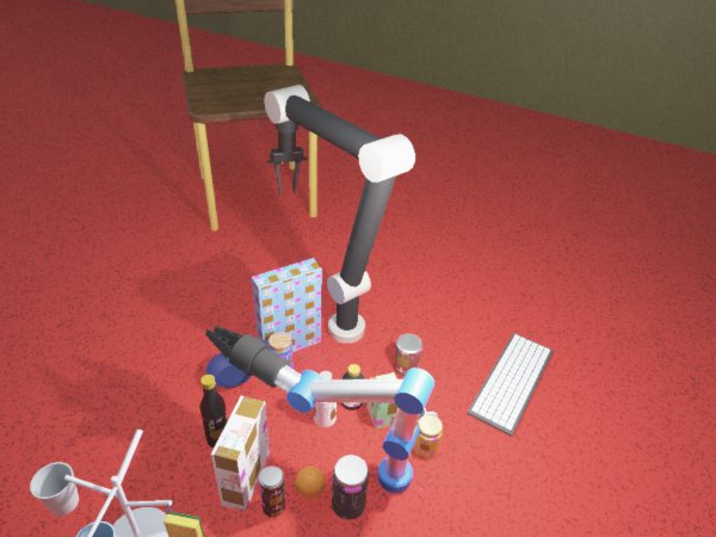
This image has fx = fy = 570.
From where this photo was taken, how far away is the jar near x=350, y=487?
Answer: 122 centimeters, roughly.
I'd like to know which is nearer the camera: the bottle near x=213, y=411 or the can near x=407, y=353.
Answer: The bottle is nearer the lens.
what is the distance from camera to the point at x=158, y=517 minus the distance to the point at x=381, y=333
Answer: I'd say -49 centimeters.
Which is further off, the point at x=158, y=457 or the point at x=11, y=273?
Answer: The point at x=11, y=273 is more distant.
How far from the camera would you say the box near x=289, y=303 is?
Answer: The camera is 156 centimeters from the box near x=289, y=303.
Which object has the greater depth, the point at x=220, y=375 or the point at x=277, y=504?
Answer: I'd go with the point at x=220, y=375.
